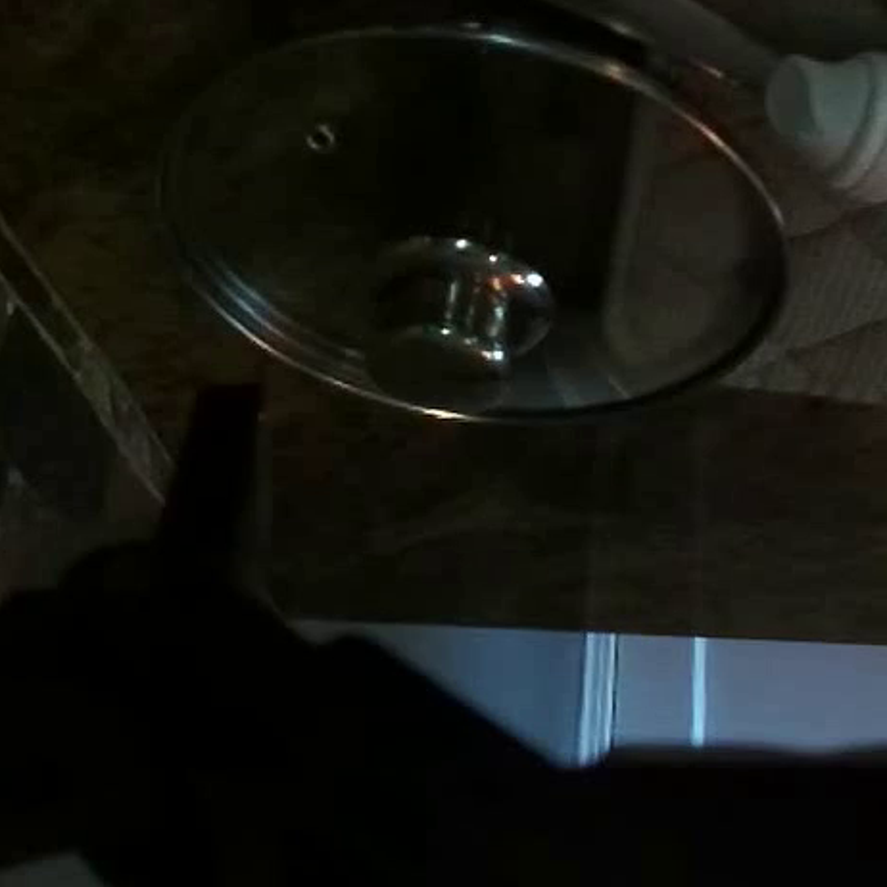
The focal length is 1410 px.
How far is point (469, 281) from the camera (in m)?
0.41
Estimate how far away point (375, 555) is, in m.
0.66
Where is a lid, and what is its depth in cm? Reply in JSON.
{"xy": [471, 227], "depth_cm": 43.0}
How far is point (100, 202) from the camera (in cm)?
45.9
